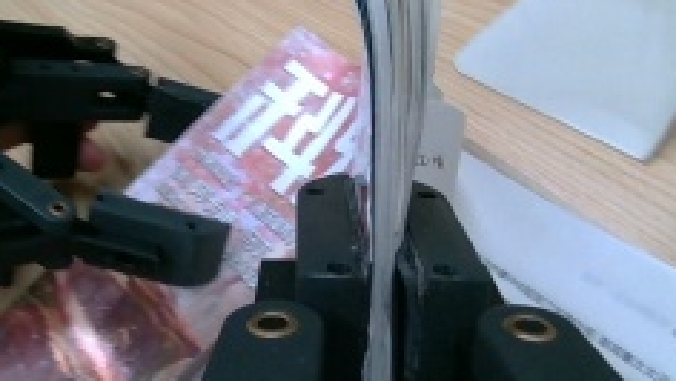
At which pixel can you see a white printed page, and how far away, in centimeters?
(625, 296), 17.2 centimeters

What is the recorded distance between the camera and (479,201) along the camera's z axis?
20.4cm

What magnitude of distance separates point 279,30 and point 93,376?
0.576ft

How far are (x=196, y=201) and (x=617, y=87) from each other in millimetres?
147

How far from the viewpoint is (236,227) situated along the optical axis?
0.201 metres

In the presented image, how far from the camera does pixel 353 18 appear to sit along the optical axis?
11.11 inches

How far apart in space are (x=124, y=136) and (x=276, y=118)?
97mm

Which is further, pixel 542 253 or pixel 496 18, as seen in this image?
pixel 496 18

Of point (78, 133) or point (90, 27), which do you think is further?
point (90, 27)

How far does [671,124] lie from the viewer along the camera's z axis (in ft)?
0.628

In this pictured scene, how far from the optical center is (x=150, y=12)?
0.341 m

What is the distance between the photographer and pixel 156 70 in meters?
0.304

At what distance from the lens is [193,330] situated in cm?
19.0

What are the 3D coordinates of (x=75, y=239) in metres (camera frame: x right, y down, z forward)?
(-0.073, 0.014, 0.170)

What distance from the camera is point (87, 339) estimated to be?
197 mm

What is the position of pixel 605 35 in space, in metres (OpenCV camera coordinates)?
(0.097, -0.056, 0.230)

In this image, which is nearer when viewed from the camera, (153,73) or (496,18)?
(496,18)

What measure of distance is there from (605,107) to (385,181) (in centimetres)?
15.8
